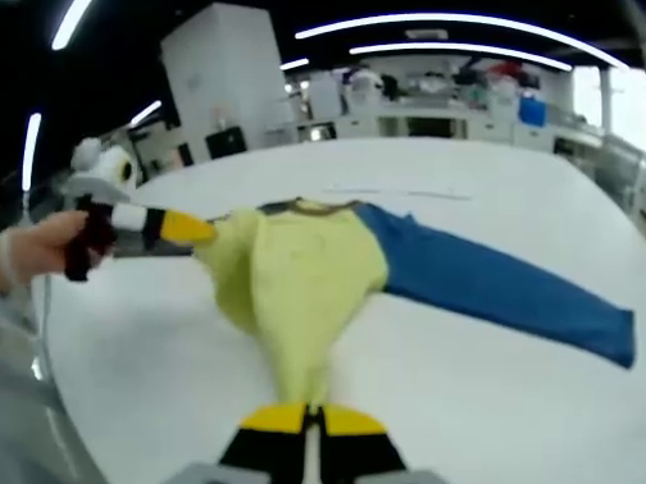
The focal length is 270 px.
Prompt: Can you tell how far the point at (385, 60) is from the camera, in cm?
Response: 499.1 cm

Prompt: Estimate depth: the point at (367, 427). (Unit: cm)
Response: 8.1 cm

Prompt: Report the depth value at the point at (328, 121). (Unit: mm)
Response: 2322 mm

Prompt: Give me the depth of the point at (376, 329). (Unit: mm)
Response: 225 mm

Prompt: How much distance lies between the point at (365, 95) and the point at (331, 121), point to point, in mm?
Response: 408 mm

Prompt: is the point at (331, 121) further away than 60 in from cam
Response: yes

